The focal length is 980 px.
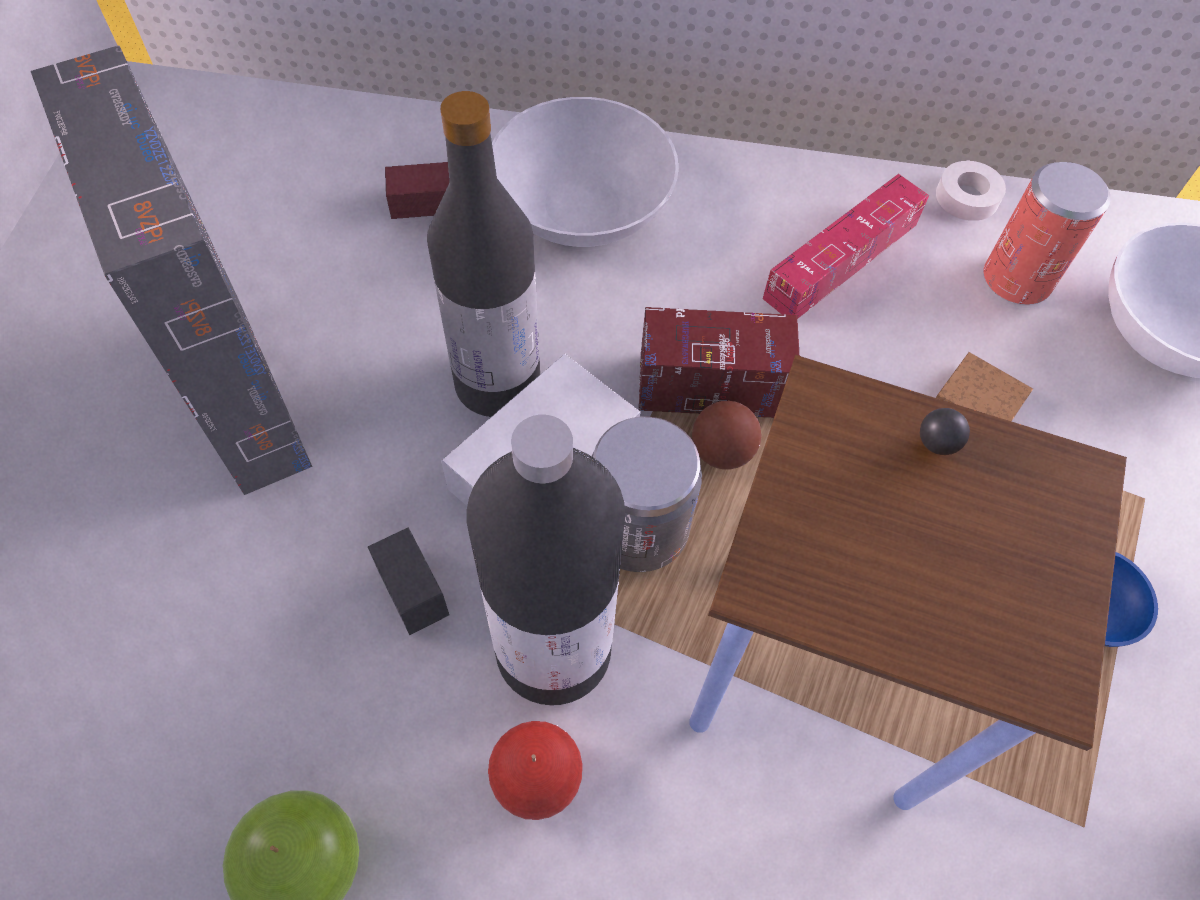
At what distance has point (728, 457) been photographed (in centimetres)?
78.8

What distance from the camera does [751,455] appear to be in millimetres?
796

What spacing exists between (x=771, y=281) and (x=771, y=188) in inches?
5.87

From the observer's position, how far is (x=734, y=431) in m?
0.781

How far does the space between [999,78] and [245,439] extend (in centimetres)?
81.4

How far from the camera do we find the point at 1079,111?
1021mm

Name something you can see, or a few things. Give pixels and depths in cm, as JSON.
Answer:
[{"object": "can", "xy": [1046, 232], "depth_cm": 83.9}, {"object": "jar", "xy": [652, 488], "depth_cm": 69.0}]

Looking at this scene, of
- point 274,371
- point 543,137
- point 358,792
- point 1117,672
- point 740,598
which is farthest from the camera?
point 543,137

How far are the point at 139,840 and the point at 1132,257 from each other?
0.950m

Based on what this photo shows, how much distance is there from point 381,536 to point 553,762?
24.4 cm

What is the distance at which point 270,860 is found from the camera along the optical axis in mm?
596

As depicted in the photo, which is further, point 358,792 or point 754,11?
point 754,11

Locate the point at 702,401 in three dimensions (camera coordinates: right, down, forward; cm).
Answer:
(8.7, -4.1, 83.5)

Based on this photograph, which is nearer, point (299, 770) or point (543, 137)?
point (299, 770)

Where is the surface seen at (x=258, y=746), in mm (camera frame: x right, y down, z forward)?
(-245, 213, 705)

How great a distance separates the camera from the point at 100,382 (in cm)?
85.5

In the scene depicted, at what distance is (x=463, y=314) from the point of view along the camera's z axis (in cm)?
72.6

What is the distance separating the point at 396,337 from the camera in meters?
0.886
